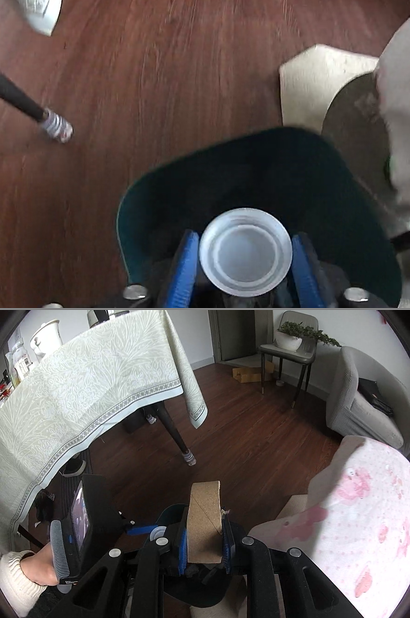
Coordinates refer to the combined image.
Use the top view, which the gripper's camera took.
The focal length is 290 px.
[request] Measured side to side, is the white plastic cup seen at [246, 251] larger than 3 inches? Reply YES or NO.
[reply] NO.
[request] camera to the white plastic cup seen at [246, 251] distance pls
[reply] 0.134 metres.
